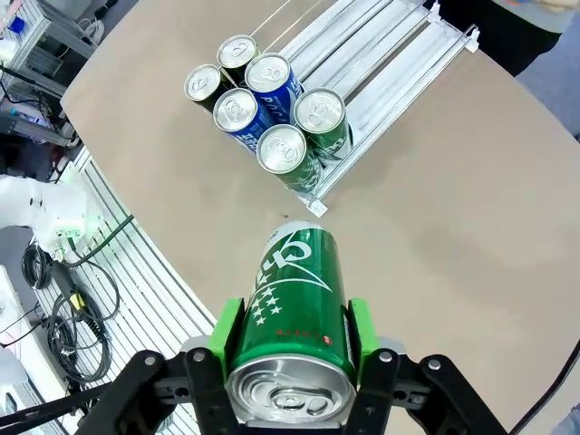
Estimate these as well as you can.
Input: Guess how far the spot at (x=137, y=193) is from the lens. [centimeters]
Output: 53.0 centimeters
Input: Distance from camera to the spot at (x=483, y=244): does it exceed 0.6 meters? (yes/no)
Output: No
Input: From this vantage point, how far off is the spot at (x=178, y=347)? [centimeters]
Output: 64.0 centimeters
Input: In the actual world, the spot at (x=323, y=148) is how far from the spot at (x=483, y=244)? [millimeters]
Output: 256 millimeters
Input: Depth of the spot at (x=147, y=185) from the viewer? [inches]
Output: 20.7 inches
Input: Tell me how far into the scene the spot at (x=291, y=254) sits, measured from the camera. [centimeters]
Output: 16.0 centimeters
